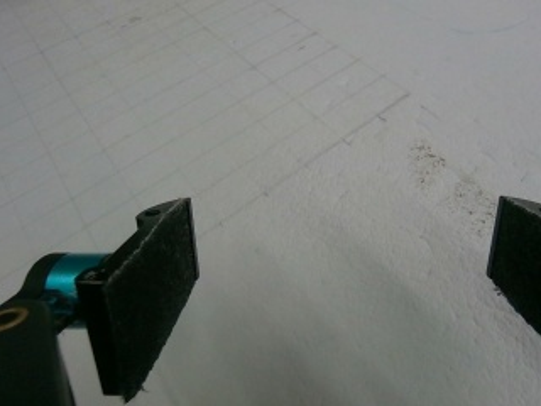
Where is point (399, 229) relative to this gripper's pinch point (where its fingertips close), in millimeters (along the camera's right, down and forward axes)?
(34, 4, 35)

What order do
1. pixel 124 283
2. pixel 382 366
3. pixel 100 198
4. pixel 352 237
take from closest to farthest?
pixel 124 283 < pixel 382 366 < pixel 352 237 < pixel 100 198

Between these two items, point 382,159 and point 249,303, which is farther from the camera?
point 382,159

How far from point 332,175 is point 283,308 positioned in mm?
64

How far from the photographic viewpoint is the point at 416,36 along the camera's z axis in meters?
0.212

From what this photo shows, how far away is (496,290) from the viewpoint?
12.6cm

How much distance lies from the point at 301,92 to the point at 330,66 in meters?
0.026

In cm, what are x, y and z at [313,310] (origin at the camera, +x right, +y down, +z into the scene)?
(1.6, 3.9, 13.4)

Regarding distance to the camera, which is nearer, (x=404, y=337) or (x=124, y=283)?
(x=124, y=283)

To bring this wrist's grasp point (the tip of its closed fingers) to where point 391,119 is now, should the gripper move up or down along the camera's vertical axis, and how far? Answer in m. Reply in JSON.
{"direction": "up", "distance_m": 0.048}

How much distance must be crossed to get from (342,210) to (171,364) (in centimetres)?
8.7

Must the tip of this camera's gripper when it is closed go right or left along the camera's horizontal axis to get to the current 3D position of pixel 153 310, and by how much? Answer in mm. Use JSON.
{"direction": "left", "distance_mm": 43}

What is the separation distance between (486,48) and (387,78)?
0.062 metres

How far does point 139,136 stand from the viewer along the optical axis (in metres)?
0.198

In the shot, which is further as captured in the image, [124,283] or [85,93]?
[85,93]

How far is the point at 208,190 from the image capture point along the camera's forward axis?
17.2 cm

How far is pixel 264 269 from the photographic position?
14.5cm

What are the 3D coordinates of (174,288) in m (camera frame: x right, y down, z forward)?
(-0.022, 0.020, 0.089)

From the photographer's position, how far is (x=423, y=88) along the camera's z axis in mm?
187

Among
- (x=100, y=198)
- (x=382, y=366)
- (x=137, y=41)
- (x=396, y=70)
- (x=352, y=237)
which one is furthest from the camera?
(x=137, y=41)

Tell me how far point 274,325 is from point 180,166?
0.091m

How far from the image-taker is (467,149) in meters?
0.162

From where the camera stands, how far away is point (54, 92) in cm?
23.1

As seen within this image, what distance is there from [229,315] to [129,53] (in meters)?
0.188

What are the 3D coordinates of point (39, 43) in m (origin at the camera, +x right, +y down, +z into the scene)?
(-0.157, -0.109, 0.265)

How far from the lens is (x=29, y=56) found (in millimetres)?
257

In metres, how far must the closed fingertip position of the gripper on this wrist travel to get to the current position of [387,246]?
0.043
